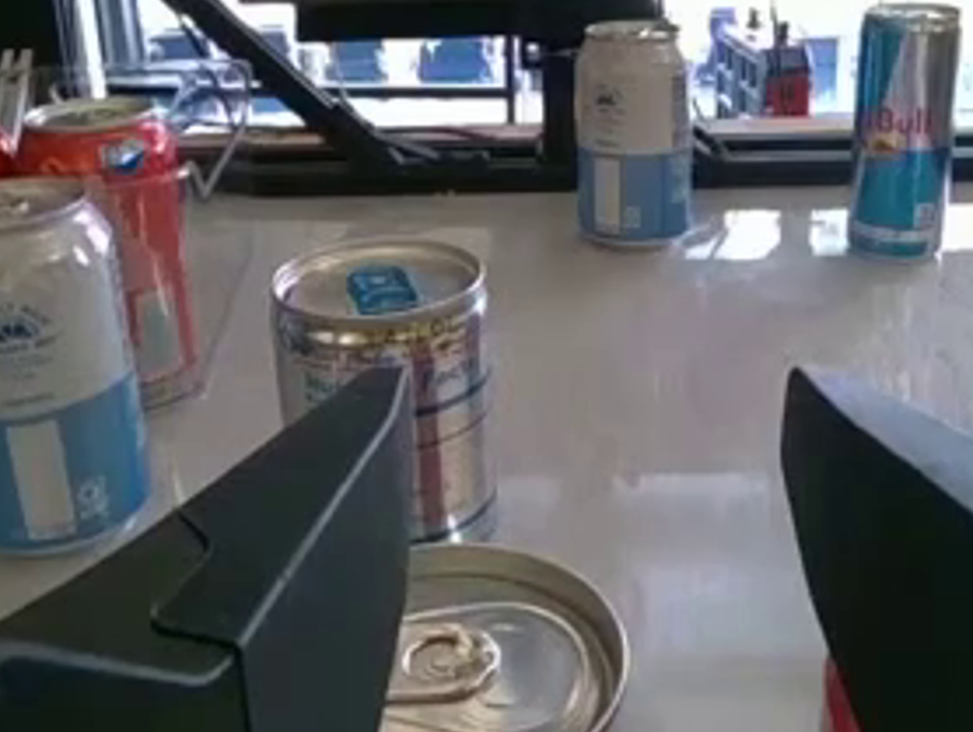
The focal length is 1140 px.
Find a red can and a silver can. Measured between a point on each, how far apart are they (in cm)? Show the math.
Red can: pixel (103, 141), depth: about 44.9 cm
Silver can: pixel (15, 274), depth: about 35.8 cm
Offset in the image plane: about 4.9 cm
Depth offset = 44.9 - 35.8 = 9.1 cm
Straight-line distance = sqrt(offset in the image plane^2 + depth offset^2) = sqrt(4.9^2 + 9.1^2) = 10.3 cm
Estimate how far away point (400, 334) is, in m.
0.257
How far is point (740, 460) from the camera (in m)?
0.441
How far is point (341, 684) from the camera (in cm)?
7.7
